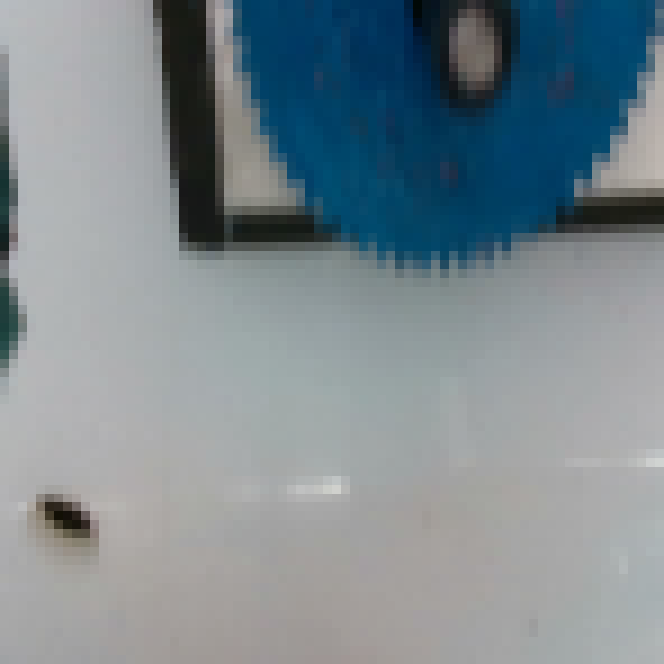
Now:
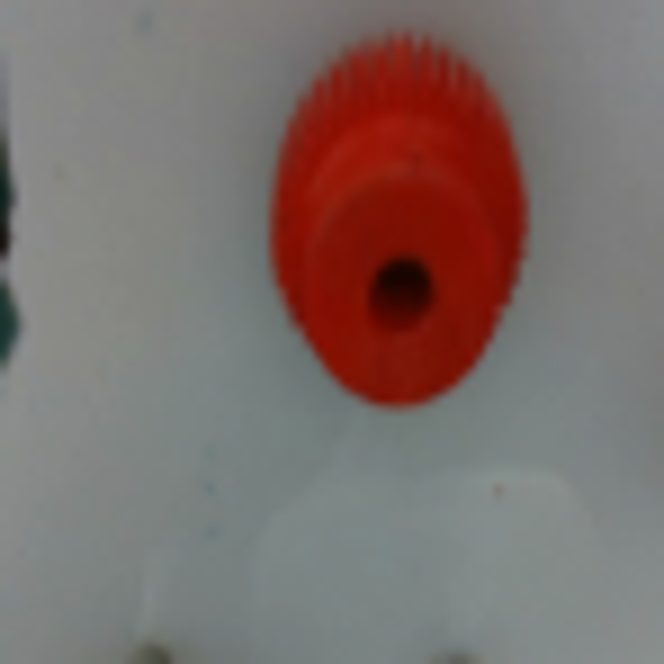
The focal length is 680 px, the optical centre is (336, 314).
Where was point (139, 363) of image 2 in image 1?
[289, 256]
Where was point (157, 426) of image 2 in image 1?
[301, 314]
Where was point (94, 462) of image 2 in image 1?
[239, 354]
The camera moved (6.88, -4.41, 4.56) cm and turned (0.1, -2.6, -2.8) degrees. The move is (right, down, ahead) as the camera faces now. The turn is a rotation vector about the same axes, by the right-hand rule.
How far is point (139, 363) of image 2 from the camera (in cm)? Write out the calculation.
Same point in image 1: (289, 256)
Lens distortion: small
With the camera's turn undone = (289, 256) rotated by (-0.1, 2.6, 2.8) degrees = (323, 256)
Parallax in x = 323 - 139 = 184 px
Pixels from centre = 323 - 336 = -13 px
Depth = (focal length * move right - pixels from centre * move ahead) / parallax = (680 * 6.88 - (-13) * 4.56) / 184 = (4678.4 - (-59.28)) / 184 = 4737.68 / 184 = 25.7 cm
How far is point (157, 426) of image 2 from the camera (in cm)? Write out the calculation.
Same point in image 1: (301, 314)
Lens distortion: small
With the camera's turn undone = (301, 314) rotated by (-0.1, 2.6, 2.8) degrees = (332, 314)
Parallax in x = 332 - 157 = 175 px
Pixels from centre = 332 - 336 = -4 px
Depth = (focal length * move right - pixels from centre * move ahead) / parallax = (680 * 6.88 - (-4) * 4.56) / 175 = (4678.4 - (-18.24)) / 175 = 4696.64 / 175 = 26.8 cm
